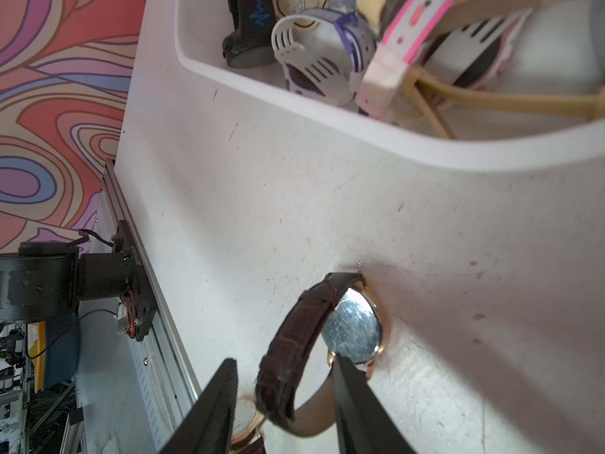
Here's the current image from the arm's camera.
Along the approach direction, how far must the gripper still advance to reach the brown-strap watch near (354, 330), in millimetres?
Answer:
33
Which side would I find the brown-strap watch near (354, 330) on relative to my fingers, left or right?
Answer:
right
